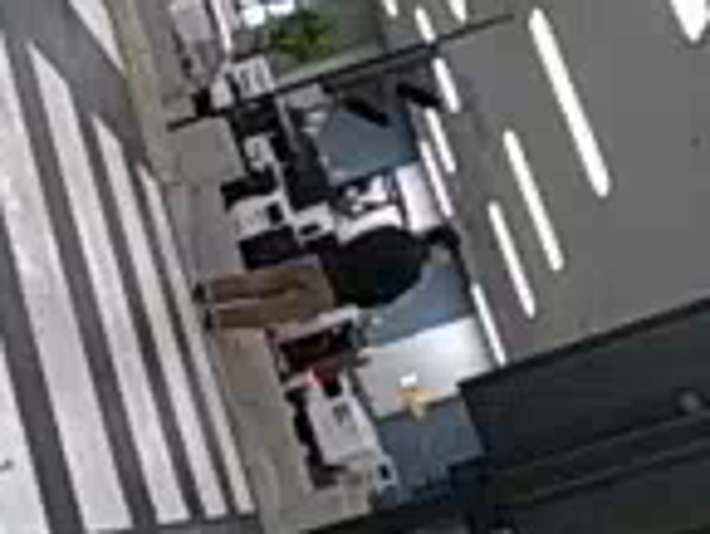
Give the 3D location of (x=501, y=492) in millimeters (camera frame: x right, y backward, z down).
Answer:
(210, -1621, 335)

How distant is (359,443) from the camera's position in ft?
27.939

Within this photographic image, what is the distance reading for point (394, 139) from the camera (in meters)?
7.936

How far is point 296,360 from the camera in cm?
865.5

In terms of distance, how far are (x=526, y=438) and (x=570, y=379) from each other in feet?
0.398

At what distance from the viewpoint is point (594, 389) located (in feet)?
5.691

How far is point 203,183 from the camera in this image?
24.552 feet

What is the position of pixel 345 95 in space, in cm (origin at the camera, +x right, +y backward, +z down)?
(-9.5, -742.1, -116.9)

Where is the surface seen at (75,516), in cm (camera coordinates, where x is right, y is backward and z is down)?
(-87.9, -324.0, 79.0)

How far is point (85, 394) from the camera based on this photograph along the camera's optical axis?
3.732 m

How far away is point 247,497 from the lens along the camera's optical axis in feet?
21.151

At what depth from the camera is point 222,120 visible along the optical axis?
741.3 centimetres

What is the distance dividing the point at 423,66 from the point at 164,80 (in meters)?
1.781

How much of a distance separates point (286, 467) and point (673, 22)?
160.56 inches

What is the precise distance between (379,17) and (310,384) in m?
2.953

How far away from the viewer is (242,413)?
7.398 m
